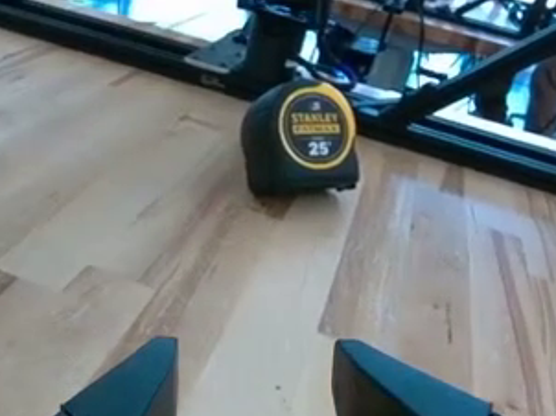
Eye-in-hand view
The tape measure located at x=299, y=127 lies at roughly 17 inches from the camera.
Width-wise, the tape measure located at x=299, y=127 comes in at 3 inches.
